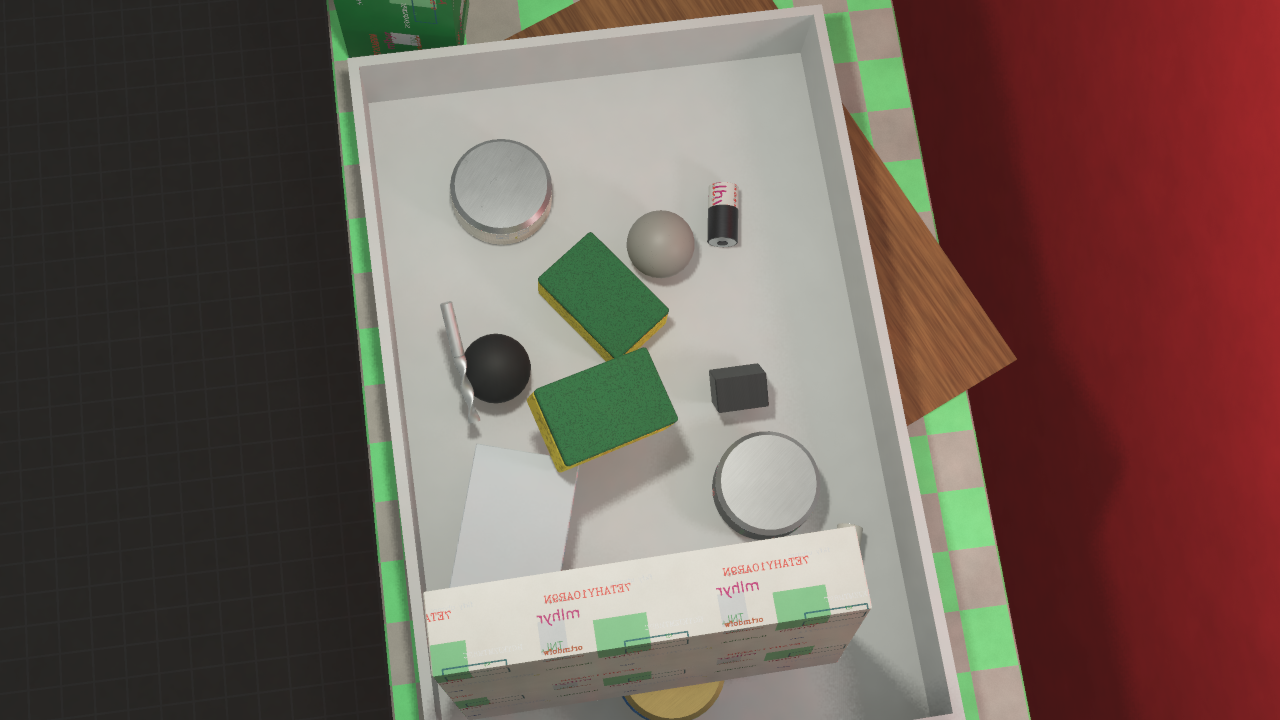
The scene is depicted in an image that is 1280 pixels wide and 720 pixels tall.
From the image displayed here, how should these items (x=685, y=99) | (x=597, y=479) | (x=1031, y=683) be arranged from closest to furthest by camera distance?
1. (x=597, y=479)
2. (x=685, y=99)
3. (x=1031, y=683)

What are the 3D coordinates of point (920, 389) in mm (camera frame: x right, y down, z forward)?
(236, 25, 1319)

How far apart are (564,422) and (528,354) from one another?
0.130 meters

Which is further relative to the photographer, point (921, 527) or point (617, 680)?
point (921, 527)

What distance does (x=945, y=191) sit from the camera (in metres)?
2.183

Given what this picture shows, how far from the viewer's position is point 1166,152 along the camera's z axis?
4.832 ft

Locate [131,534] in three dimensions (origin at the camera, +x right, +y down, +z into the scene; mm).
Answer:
(-687, 236, 2117)

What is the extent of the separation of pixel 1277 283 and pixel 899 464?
14.05 inches

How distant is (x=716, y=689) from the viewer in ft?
3.958

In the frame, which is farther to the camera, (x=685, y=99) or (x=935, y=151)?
(x=935, y=151)

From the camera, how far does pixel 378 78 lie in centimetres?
131.4

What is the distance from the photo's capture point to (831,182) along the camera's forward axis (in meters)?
1.341

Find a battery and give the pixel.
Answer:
(723, 214)

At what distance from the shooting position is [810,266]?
4.401 feet

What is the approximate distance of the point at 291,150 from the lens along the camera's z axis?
2.273 metres

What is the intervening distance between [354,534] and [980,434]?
86.7cm

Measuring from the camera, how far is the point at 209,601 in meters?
2.100

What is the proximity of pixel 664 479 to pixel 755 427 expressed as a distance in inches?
3.47
